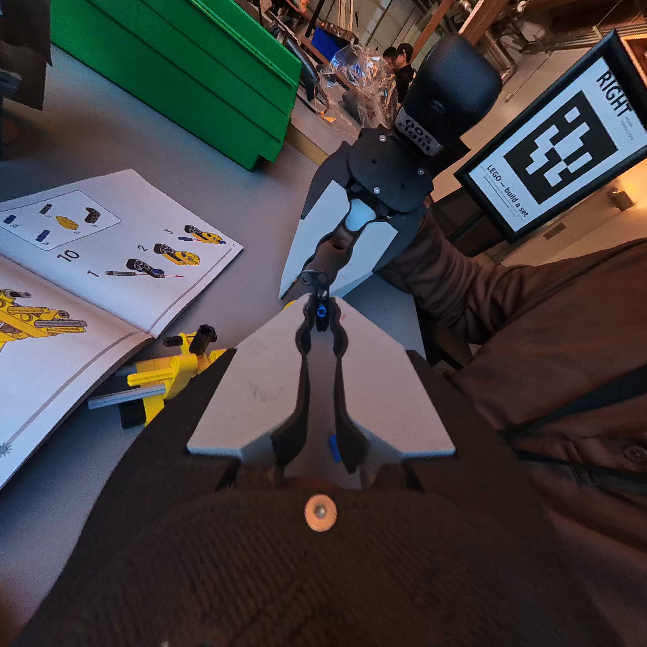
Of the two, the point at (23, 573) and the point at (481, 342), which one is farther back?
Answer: the point at (481, 342)
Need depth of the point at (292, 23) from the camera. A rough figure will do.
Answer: 4.10 metres
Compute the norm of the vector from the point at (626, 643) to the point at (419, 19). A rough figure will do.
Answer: 7.38 metres
